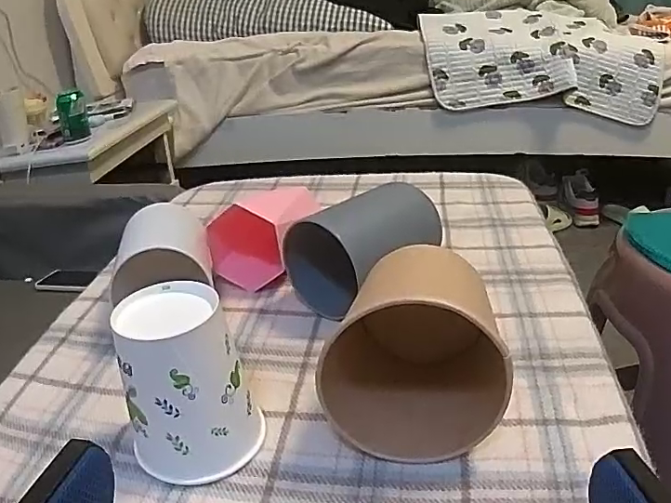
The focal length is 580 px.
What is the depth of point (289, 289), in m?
0.432
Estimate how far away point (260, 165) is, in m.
1.652
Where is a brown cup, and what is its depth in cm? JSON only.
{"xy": [418, 368], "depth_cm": 32.5}
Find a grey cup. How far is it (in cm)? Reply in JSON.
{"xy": [377, 225], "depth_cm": 37.7}
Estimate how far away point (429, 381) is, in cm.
31.4
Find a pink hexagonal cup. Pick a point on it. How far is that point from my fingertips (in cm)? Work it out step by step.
Where the fingertips would meet: at (358, 440), depth: about 12.9 cm
Pink hexagonal cup: at (248, 233), depth: about 41.1 cm
Ahead = object depth - fingertip depth = 41.1 - 12.9 = 28.2 cm
Right of the fingertips: about -7.7 cm
Down from the fingertips: about -7.2 cm
Total distance = sqrt(ahead^2 + right^2 + down^2) = sqrt(28.2^2 + (-7.7)^2 + (-7.2)^2) = 30.1 cm
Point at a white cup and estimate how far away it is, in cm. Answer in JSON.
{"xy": [196, 418], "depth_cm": 25.1}
